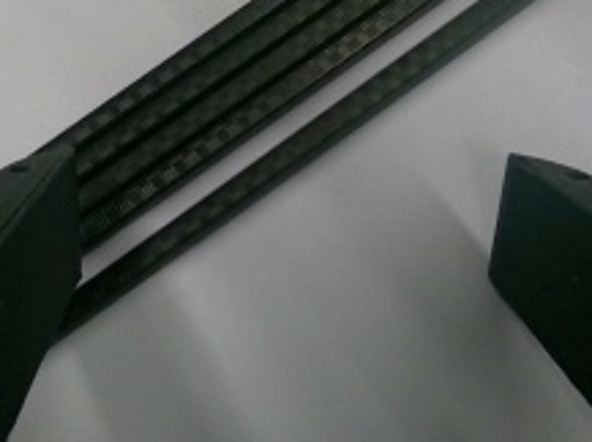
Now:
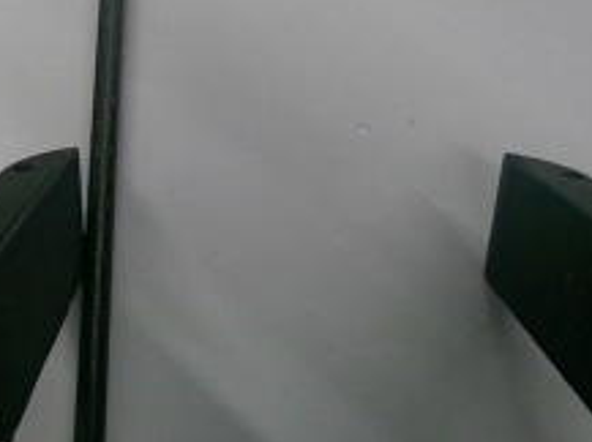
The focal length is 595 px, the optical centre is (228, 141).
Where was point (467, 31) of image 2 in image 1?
out of view
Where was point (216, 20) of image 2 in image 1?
out of view
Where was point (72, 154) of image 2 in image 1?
on the gripper
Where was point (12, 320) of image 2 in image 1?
on the gripper
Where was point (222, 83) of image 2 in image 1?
out of view
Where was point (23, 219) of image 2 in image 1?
on the gripper
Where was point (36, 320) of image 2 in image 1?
on the gripper
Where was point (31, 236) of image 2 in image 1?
on the gripper
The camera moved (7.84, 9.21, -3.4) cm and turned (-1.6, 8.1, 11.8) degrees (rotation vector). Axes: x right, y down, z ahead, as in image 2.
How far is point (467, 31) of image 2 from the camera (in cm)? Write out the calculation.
Same point in image 1: out of view, so can't triangulate
Depth ~ 12.7 cm
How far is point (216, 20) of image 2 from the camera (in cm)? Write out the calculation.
Same point in image 1: out of view, so can't triangulate
Depth ~ 12.7 cm
